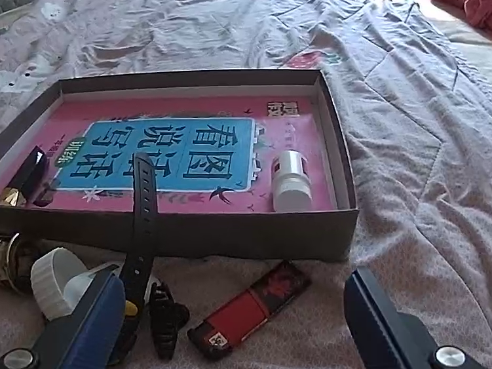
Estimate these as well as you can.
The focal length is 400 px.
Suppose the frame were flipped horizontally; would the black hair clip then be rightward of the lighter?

yes

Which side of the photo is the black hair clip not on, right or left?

right

